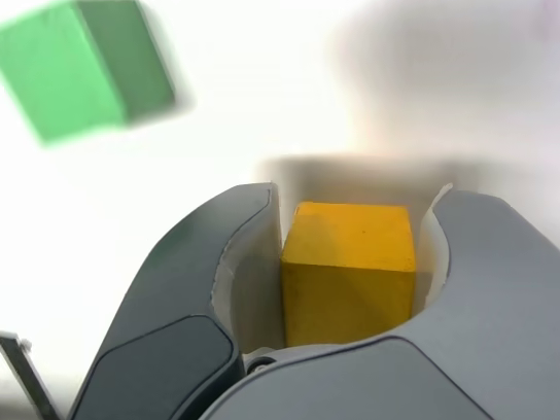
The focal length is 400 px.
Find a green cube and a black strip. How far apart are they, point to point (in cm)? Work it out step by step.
Green cube: at (81, 68), depth ≈ 12.8 cm
Black strip: at (6, 342), depth ≈ 28.2 cm
Offset across the image ≈ 18.6 cm
Depth offset = 28.2 - 12.8 = 15.4 cm
Straight-line distance = sqrt(offset across the image^2 + depth offset^2) = sqrt(18.6^2 + 15.4^2) = 24.1 cm
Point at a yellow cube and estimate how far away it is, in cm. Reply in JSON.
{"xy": [347, 253], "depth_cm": 12.2}
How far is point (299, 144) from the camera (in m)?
0.168
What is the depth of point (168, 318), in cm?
7.5
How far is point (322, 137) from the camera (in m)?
0.165
